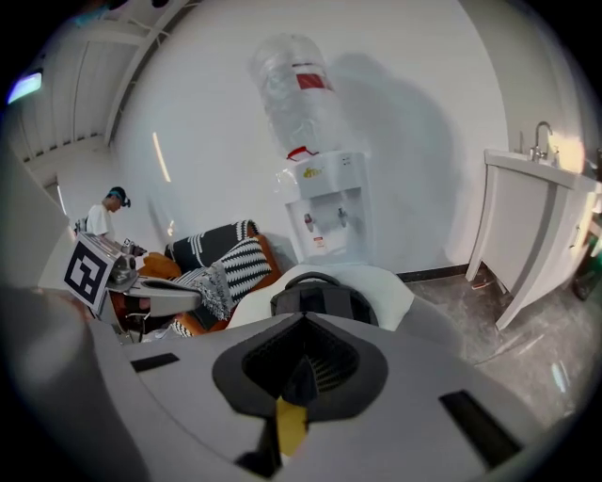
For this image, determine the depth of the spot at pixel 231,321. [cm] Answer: I'd estimate 50.1 centimeters.
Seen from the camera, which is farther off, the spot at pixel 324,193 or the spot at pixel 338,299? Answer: The farther one is the spot at pixel 324,193.
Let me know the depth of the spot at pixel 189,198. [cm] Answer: Roughly 94.8 centimeters from the viewpoint.
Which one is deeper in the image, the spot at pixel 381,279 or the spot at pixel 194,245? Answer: My answer is the spot at pixel 194,245.
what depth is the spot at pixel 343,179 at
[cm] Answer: 36.7 centimeters, roughly.
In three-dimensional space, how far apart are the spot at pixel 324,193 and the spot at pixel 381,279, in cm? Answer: Roughly 29.6 centimeters.
